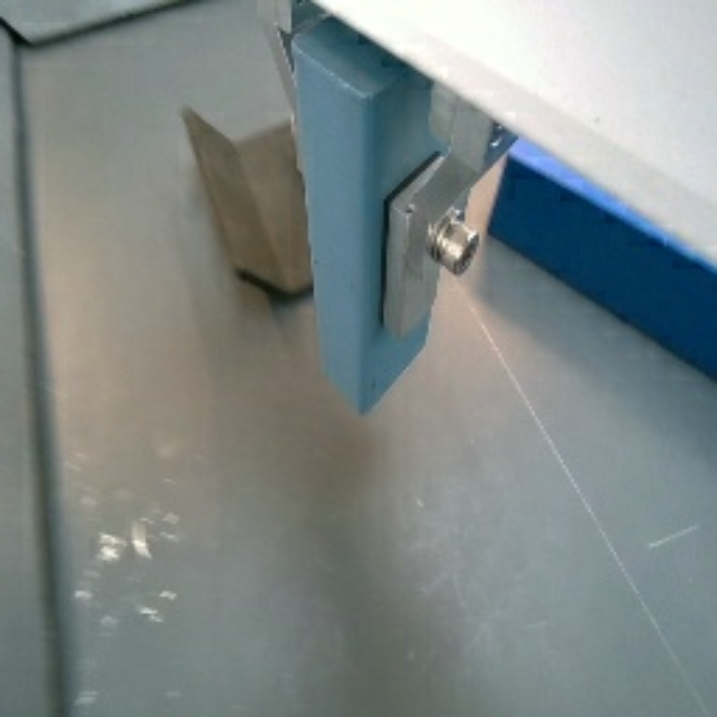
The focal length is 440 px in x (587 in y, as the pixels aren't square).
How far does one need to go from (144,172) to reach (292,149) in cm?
11.0

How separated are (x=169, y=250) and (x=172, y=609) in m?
0.171

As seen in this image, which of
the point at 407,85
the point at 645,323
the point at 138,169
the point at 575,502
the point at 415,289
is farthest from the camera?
the point at 138,169

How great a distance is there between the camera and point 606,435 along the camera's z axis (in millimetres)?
234

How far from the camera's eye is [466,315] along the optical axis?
0.875 feet

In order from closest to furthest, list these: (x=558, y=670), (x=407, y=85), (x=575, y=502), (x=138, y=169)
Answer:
(x=407, y=85) → (x=558, y=670) → (x=575, y=502) → (x=138, y=169)

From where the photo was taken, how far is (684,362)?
0.252 m

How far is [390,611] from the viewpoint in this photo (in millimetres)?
199

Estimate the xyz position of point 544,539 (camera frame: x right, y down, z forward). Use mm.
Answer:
(95, 66, 212)

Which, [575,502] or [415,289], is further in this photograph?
[575,502]

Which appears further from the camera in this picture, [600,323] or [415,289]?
[600,323]

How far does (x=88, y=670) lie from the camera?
19.0 centimetres

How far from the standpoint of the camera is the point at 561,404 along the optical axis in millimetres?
242

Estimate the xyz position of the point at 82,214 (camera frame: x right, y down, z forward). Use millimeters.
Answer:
(-187, -76, 303)

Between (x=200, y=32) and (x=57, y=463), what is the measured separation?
0.315m

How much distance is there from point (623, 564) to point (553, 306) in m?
0.116

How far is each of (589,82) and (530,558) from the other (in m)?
0.188

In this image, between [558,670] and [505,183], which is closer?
[558,670]

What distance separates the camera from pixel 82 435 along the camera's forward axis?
0.235m

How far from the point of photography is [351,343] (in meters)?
0.145

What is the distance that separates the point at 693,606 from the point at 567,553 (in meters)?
0.056

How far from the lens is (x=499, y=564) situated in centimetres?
20.7

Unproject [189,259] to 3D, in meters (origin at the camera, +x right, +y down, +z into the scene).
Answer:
(-0.106, -0.049, 0.286)
